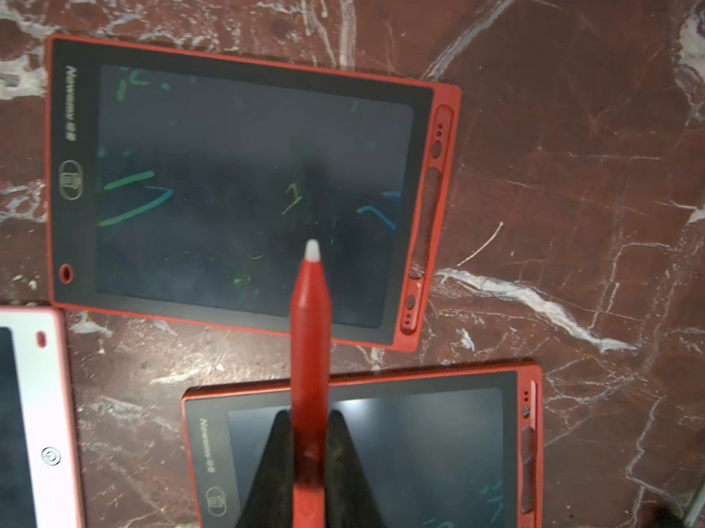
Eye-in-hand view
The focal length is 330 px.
A ruler laid along the red-framed tablet @ (214, 159) would read about 226 mm.
The picture puts the red-framed tablet @ (214, 159) at a depth of 188 mm.
From where the picture was taken, the red stylus @ (310, 313) is about 83 mm away.
